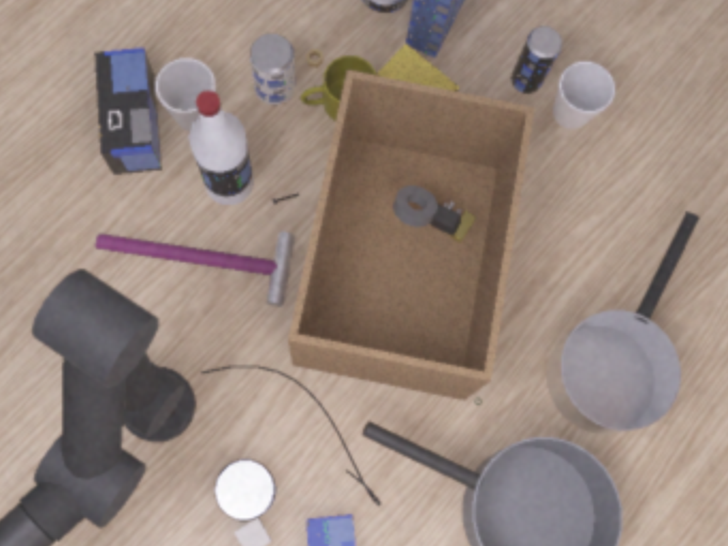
The depth of the cup @ [184, 88] is 1.46 m.
The camera depth at the can @ [536, 58] is 1.40 m.
The bottle @ [220, 152] has a depth from the camera of 1.25 m.
Measured from the camera, pixel [489, 338] is 1.19 m away.
Pixel [588, 355] lies at roughly 1.41 m from the camera.
